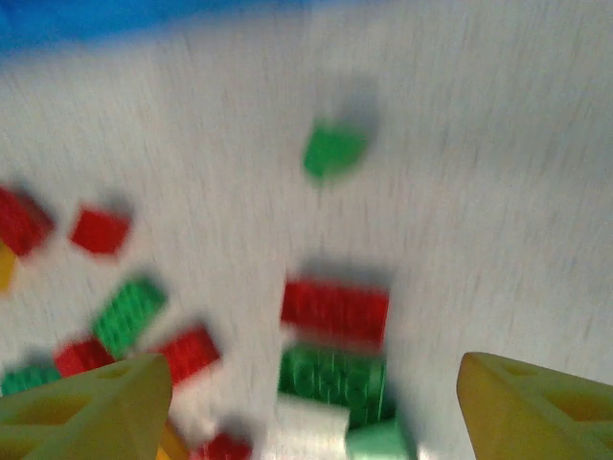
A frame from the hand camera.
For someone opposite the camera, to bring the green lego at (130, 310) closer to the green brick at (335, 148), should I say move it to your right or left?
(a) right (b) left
b
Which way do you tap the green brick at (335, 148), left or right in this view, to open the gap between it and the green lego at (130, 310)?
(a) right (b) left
a
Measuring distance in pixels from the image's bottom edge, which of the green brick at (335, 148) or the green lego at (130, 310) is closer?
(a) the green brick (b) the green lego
b
